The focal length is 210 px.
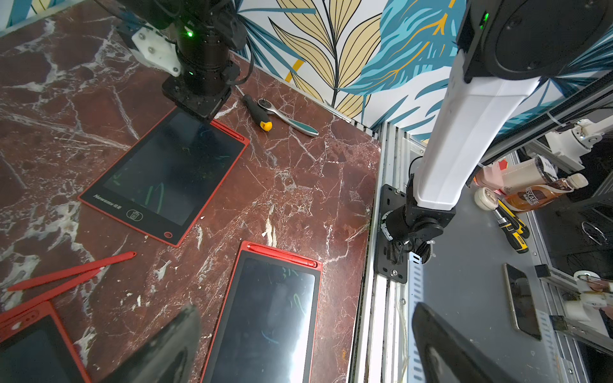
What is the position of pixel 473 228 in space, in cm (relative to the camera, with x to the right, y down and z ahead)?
(44.4, 9.3, 56.7)

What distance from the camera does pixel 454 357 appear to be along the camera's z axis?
0.226ft

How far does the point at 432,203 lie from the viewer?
323mm

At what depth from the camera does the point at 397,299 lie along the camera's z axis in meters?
0.405

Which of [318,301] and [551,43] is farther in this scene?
[318,301]

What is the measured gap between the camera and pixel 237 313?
30.3cm

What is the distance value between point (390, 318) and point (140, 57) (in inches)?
21.92

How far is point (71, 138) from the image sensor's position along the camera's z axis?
0.320m

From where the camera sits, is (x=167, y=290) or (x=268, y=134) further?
(x=268, y=134)

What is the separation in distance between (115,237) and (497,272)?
2.570 feet

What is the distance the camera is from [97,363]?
0.784ft

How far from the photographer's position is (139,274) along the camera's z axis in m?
0.284

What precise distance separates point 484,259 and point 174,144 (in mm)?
729

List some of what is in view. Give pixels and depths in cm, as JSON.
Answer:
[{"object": "spare tablet", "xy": [281, 253], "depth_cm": 36.0}]

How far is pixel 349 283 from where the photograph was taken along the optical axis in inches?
15.25

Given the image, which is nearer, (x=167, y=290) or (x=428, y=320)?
(x=428, y=320)

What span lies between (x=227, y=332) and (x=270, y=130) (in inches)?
13.83

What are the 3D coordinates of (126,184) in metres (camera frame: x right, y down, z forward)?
(-0.266, -0.009, 0.318)
